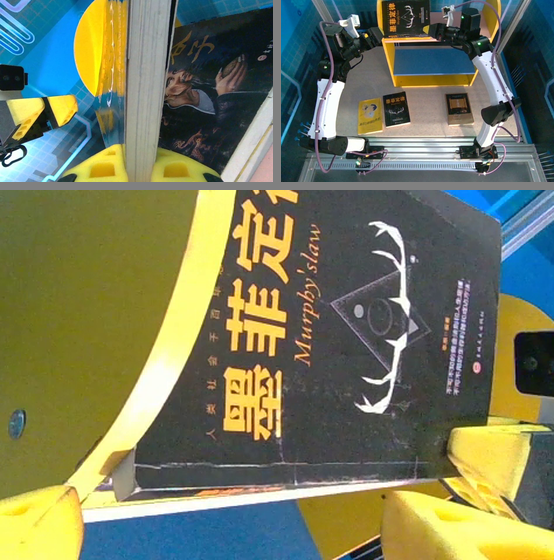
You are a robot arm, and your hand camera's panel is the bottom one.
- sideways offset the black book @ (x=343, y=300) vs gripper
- Right by 4.6 cm.
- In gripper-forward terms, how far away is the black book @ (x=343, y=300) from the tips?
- 11.2 cm.
